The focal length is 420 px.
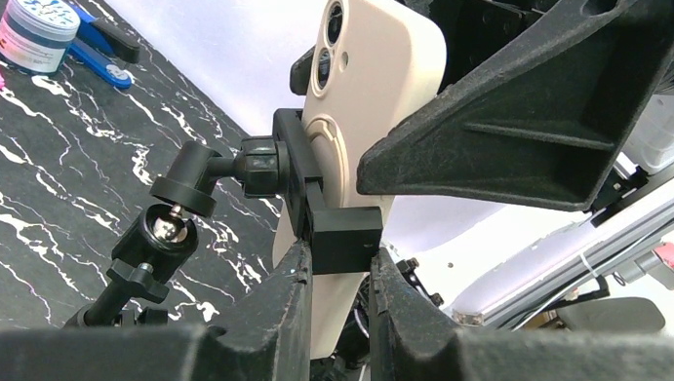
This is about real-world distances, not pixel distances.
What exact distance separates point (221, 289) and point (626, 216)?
0.593m

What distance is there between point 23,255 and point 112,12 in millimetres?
498

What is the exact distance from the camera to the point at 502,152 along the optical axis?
13.3 cm

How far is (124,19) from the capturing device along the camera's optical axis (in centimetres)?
70.5

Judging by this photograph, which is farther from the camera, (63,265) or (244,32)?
(244,32)

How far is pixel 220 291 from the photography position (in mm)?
461

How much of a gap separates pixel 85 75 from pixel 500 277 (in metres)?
0.694

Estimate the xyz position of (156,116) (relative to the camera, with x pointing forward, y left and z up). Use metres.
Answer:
(0.589, 0.248, 0.102)

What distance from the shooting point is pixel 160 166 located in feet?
1.736

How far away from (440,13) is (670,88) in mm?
109

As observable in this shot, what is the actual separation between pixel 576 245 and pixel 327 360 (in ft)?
1.456

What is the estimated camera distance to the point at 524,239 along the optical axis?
45.1 centimetres

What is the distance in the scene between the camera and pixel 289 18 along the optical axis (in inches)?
26.16

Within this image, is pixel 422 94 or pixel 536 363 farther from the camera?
pixel 422 94

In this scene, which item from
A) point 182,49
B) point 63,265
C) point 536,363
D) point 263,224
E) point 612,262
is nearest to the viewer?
point 536,363

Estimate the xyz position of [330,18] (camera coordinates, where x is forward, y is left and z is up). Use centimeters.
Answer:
(15.3, 0.2, 6.2)

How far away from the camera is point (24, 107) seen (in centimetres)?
45.4

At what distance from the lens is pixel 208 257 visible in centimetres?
48.2

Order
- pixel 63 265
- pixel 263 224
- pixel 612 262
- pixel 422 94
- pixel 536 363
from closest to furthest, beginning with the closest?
1. pixel 536 363
2. pixel 422 94
3. pixel 63 265
4. pixel 263 224
5. pixel 612 262

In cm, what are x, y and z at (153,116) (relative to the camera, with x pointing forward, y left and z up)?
(58.7, 25.1, 10.1)

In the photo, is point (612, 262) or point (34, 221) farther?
point (612, 262)

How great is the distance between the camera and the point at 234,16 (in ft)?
2.245

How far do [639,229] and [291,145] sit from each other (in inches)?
25.85
